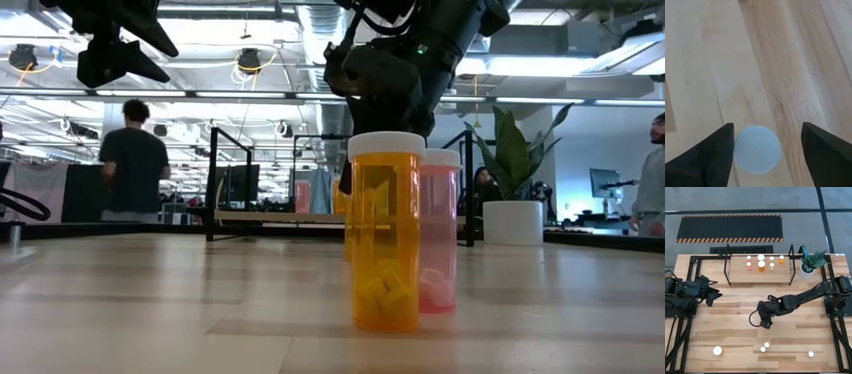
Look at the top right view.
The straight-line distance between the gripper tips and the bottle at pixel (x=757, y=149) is 0.013 m.
